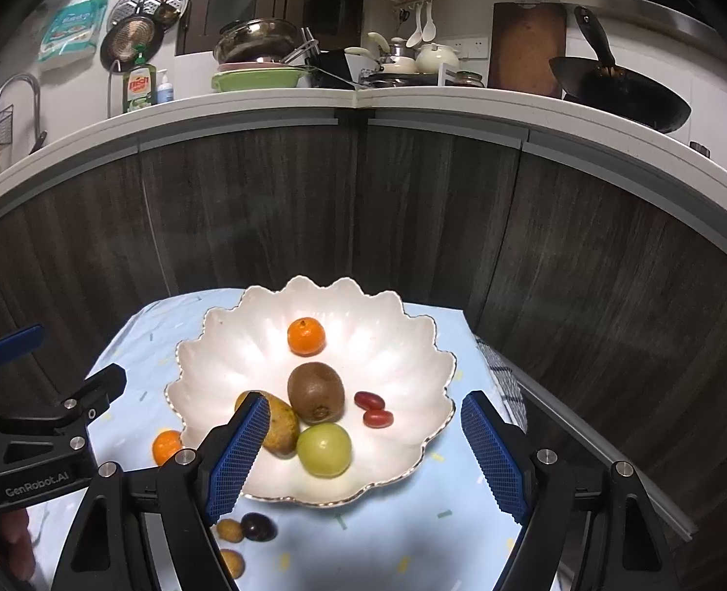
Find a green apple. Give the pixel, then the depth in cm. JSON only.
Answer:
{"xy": [323, 449], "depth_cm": 21.4}

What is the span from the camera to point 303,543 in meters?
0.18

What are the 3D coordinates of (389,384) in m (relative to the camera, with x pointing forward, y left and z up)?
(0.322, -0.029, -0.098)

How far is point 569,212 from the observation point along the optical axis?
28.8 cm

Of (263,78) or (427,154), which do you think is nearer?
(427,154)

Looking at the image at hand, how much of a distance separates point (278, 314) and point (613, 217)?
1.388ft

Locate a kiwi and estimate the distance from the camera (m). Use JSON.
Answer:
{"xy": [315, 392], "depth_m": 0.258}

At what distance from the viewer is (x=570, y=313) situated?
1.050 ft

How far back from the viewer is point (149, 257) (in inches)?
18.01

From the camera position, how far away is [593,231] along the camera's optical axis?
0.27 meters

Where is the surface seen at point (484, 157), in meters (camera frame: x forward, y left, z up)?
(0.364, -0.168, 0.196)

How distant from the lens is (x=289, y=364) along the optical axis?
13.59 inches

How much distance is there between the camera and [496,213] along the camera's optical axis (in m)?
0.38

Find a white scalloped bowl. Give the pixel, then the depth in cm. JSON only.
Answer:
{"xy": [410, 368], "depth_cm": 32.1}

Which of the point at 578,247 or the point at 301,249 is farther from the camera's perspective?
the point at 301,249

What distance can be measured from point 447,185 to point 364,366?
30.2 centimetres

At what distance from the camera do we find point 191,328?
1.280 feet

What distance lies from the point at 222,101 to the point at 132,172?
19.5 centimetres

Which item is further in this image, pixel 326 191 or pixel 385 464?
pixel 326 191

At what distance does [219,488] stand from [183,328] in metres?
0.40

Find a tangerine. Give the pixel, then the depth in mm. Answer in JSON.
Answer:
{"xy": [306, 336], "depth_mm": 344}

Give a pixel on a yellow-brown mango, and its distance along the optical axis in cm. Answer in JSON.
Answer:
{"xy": [283, 429], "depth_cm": 23.8}

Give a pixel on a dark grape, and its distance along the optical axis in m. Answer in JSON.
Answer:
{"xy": [257, 526], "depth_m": 0.171}
